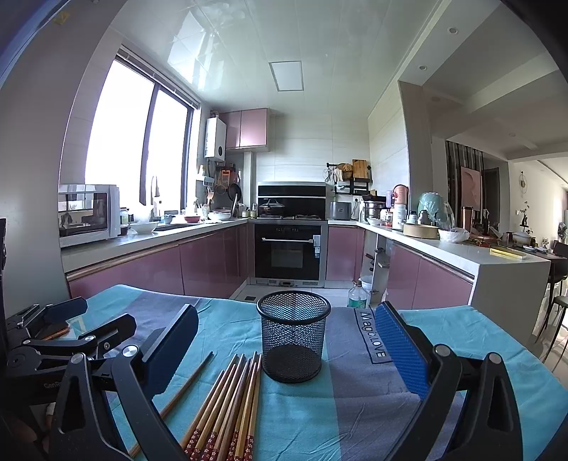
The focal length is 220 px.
<question>Is the distance from the camera to the spot at pixel 350,362 greater than the distance to the spot at pixel 317,106? Reply YES or NO.</question>
<answer>NO.</answer>
<question>distance camera the chopsticks at 231,408</question>
<answer>Around 0.18 metres.</answer>
<question>Find the depth of the spot at pixel 303,214.</question>
<answer>Around 2.70 metres.</answer>
<question>How far into the scene is the spot at pixel 307,239, counting from the camera?</question>
<answer>Around 2.38 metres.</answer>
<question>Kindly provide the distance between the spot at pixel 350,362 and the chopsticks at 231,408.</question>
<answer>Around 0.17 metres.</answer>
<question>Compute the depth of the spot at pixel 250,120 in camera coordinates.</question>
<answer>Around 2.48 metres.</answer>
<question>Need to know if the spot at pixel 294,413 is further from the camera than the spot at pixel 344,281. Reply YES or NO.</question>
<answer>NO.</answer>
<question>Based on this photo, what's the distance between the spot at pixel 344,281 and the spot at pixel 303,214?</question>
<answer>Around 0.96 metres.</answer>
